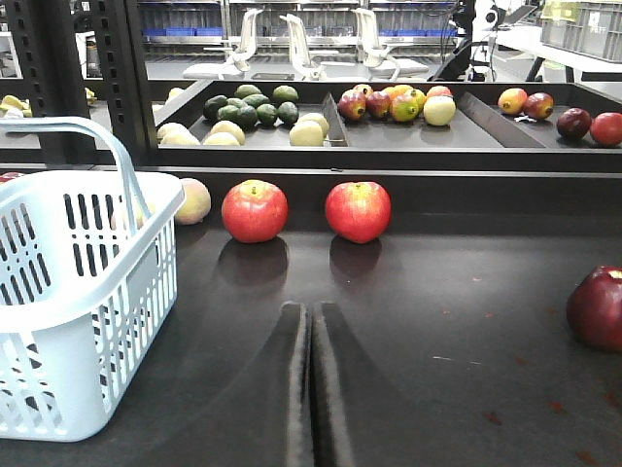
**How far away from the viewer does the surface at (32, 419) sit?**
about 385 millimetres

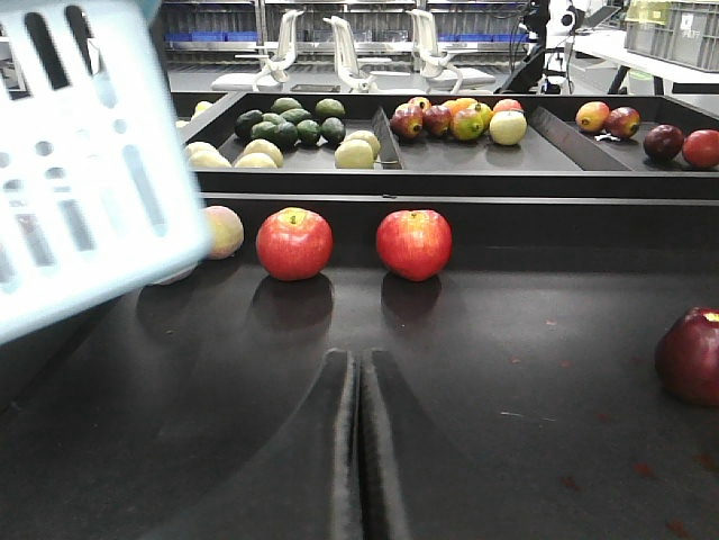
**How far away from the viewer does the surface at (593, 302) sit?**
about 686 millimetres

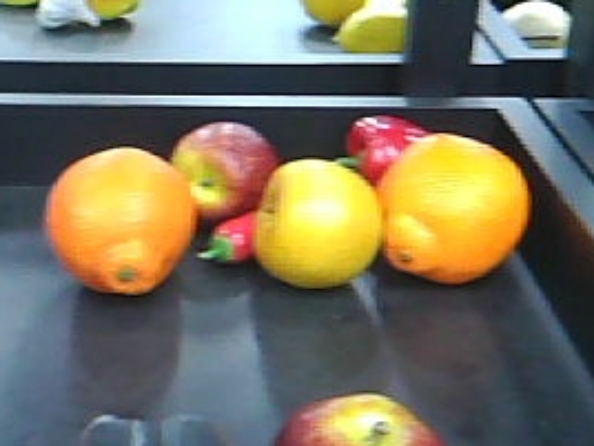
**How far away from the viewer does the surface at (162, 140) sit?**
about 854 millimetres

